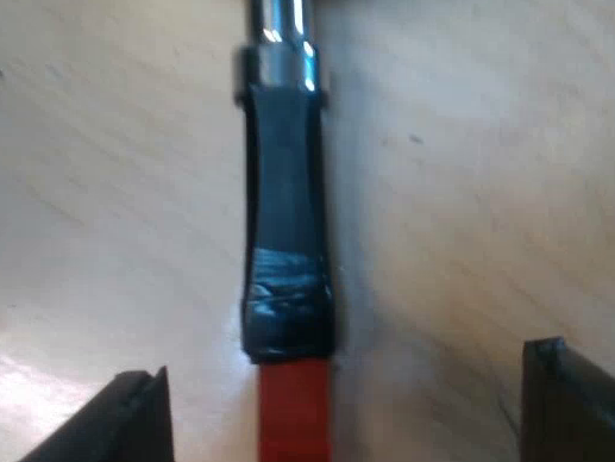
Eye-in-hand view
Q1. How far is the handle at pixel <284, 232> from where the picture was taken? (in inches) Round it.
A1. around 7 in

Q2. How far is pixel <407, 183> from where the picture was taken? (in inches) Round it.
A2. around 9 in

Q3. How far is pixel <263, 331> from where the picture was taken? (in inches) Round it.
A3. around 7 in

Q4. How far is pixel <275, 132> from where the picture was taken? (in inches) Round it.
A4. around 7 in

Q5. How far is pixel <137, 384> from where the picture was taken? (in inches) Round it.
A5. around 4 in

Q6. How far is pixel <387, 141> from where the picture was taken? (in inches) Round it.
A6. around 9 in

